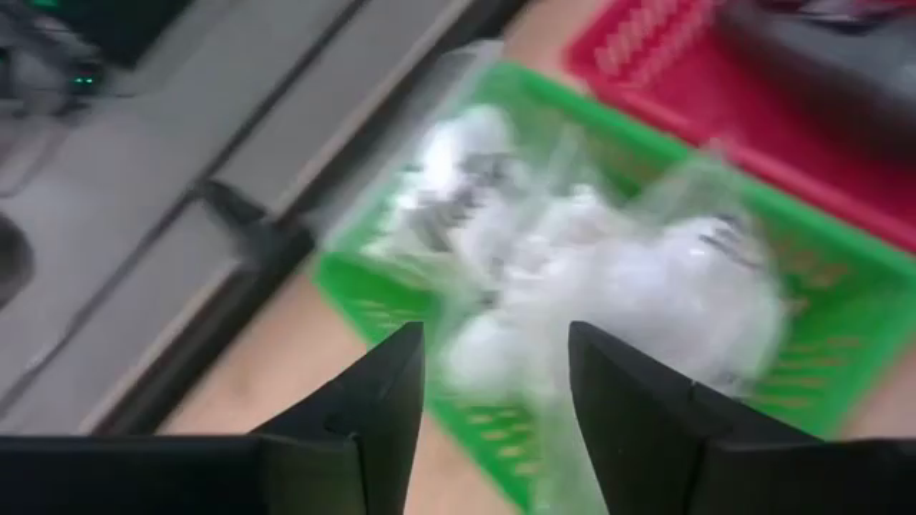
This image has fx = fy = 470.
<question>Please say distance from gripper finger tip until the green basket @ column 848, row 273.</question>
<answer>I'd put it at 96 mm.</answer>
